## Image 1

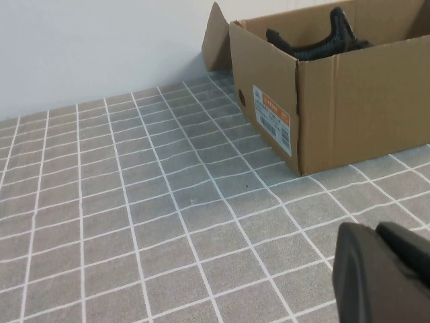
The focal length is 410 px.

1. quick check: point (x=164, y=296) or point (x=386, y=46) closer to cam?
point (x=164, y=296)
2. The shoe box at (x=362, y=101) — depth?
0.404 m
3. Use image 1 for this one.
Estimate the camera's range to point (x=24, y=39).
0.650 m
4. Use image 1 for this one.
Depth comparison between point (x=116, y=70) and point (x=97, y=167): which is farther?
point (x=116, y=70)
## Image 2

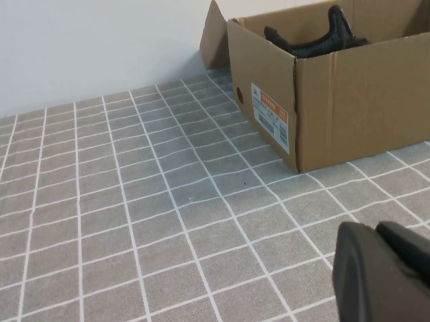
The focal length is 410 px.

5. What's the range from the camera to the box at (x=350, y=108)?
0.406 m
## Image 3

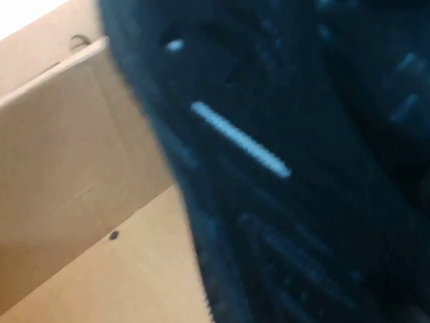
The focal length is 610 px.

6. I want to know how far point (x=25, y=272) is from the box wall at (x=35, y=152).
0.081 m
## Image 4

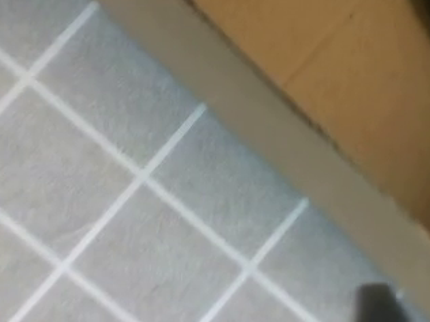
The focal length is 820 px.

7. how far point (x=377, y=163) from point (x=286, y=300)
0.058 m
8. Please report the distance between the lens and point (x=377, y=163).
0.285 m
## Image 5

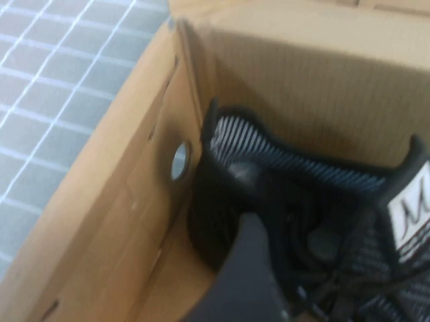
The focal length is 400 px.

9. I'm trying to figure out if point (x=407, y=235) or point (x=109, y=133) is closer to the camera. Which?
point (x=407, y=235)
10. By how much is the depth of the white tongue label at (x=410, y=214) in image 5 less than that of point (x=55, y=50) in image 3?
0.364 m
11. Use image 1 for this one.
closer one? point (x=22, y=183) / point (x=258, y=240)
point (x=258, y=240)
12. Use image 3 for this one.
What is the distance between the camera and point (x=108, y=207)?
0.399 m
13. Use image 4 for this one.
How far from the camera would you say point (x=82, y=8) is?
0.274 m
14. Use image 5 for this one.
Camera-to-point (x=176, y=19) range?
0.217 m
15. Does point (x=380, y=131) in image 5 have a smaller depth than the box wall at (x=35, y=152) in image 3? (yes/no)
yes
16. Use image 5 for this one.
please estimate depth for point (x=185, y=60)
0.234 m
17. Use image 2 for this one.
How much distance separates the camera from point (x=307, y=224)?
0.367 m
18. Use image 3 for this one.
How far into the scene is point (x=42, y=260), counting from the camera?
0.380 m
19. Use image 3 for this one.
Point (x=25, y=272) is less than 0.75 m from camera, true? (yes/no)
yes
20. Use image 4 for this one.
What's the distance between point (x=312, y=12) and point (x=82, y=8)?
0.077 m
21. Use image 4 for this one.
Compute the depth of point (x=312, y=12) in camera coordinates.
0.282 m
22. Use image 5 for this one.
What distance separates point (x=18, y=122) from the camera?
0.362 m
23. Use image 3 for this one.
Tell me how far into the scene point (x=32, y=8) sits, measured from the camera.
0.511 m
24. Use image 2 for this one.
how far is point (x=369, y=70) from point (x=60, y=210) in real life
0.343 m
